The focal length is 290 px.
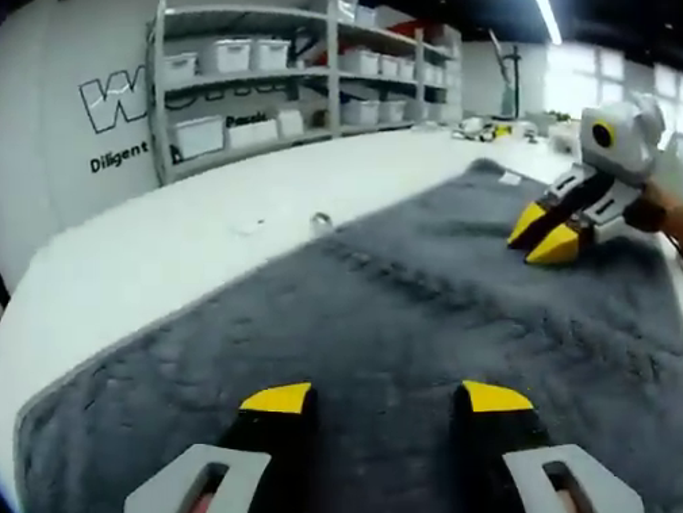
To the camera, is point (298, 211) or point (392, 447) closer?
point (392, 447)

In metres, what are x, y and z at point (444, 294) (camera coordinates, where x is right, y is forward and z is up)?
(0.069, 0.184, -0.026)

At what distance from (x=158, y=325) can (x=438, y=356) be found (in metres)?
0.199

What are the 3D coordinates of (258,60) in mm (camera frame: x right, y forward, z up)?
(-666, 1709, 1438)

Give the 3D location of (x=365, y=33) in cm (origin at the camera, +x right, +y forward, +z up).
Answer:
(16.4, 239.0, 239.1)

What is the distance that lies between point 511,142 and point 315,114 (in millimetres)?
2451

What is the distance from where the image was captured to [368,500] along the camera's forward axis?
8.0cm

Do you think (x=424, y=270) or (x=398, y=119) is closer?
(x=424, y=270)

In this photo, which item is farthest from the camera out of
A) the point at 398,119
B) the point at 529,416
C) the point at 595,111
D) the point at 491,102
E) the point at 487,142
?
the point at 491,102

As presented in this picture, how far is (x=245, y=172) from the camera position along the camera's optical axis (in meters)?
0.671

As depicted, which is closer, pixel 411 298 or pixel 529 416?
pixel 529 416

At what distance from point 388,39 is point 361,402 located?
363.7 centimetres

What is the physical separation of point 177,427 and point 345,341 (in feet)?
0.356

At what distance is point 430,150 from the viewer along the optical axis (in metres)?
0.729

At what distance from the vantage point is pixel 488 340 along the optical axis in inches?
5.65

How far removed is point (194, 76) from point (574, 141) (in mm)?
2320

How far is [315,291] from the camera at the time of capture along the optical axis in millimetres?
205

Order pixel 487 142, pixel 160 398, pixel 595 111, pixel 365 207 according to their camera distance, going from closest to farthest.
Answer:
pixel 160 398, pixel 595 111, pixel 365 207, pixel 487 142

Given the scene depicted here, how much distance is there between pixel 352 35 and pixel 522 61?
412.7 cm

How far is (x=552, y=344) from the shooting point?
5.08 inches

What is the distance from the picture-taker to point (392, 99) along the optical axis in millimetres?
3660

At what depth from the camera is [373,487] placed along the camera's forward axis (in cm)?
8.4

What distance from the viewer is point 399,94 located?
3.676 meters
